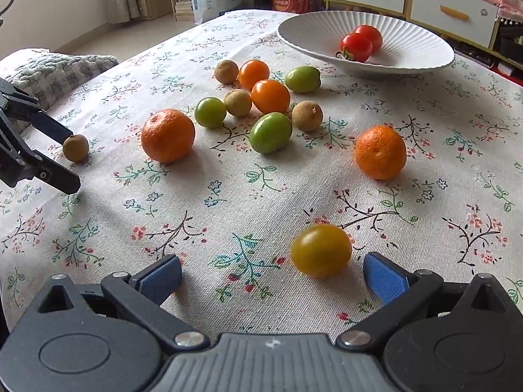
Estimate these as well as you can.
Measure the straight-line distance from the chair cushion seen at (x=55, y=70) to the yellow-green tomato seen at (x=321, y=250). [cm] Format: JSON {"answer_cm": 45.0}
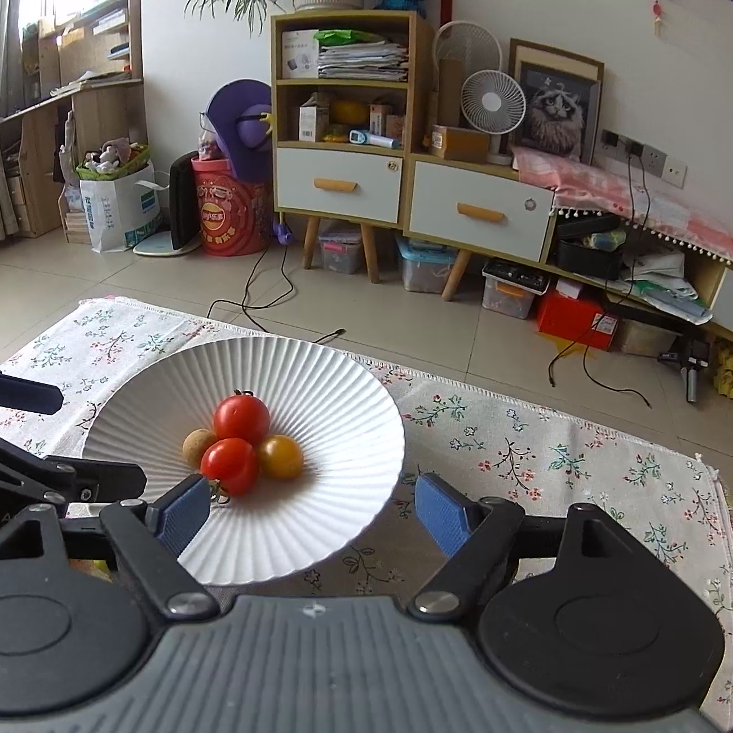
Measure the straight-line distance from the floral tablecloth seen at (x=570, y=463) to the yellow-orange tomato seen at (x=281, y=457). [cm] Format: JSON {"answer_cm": 22.3}
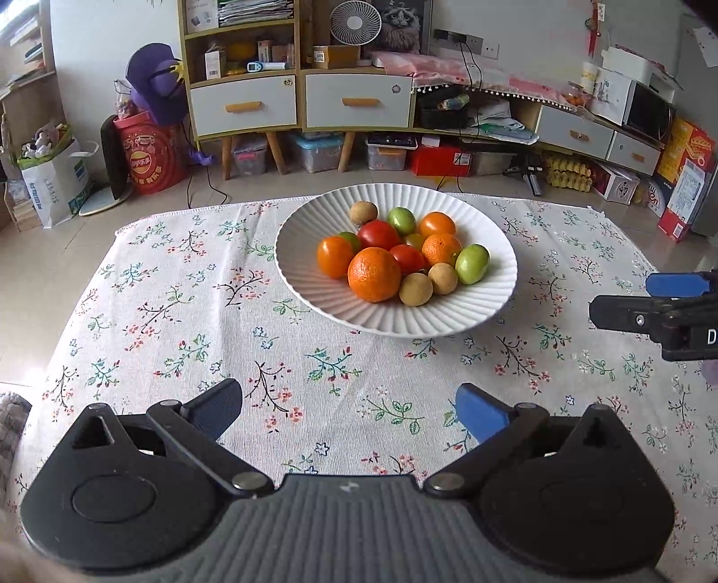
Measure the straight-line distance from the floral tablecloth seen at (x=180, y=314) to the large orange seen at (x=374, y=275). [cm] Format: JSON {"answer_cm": 17.3}
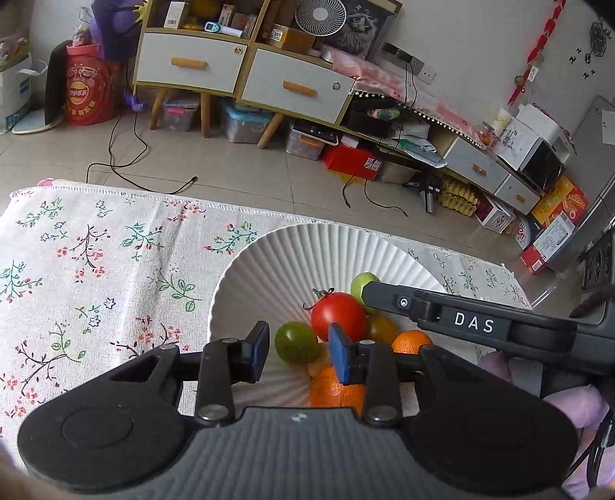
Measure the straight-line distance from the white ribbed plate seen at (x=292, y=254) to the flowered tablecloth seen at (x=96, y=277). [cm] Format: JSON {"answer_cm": 15.3}
